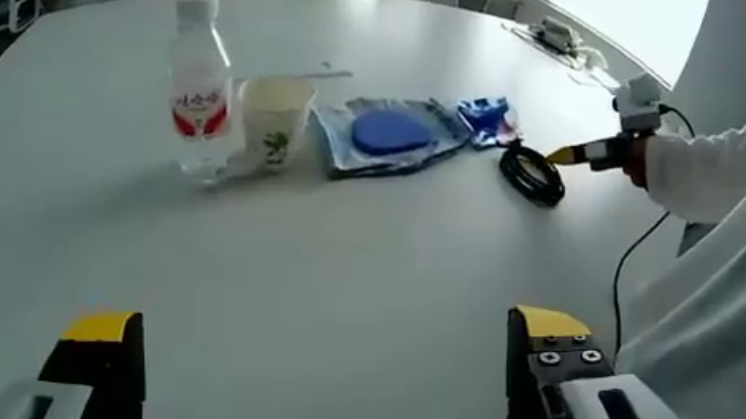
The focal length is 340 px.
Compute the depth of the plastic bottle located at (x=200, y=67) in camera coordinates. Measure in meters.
About 0.230 m.
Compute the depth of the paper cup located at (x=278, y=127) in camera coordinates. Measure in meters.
About 0.296 m.
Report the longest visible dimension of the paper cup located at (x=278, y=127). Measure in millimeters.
About 92 mm.
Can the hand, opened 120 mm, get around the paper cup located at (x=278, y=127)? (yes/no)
Yes.
